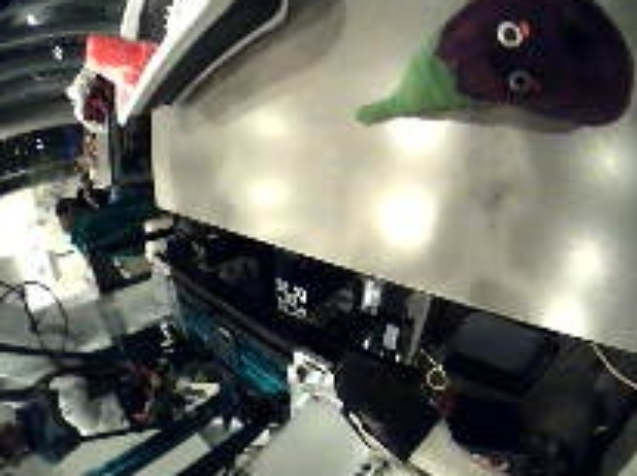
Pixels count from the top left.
Between point (x=474, y=264) and point (x=245, y=221), the one that comes first in depth is point (x=474, y=264).
Between point (x=434, y=51) and point (x=131, y=221), the one that comes first in depth is point (x=434, y=51).
Between point (x=502, y=369) and point (x=338, y=437), the one that comes first in depth is point (x=338, y=437).
Along the camera's viewing axis, point (x=453, y=94) is 4.9 in out.
Measured in 3D, the distance from point (x=502, y=369) to point (x=131, y=221) is 105.0 in.
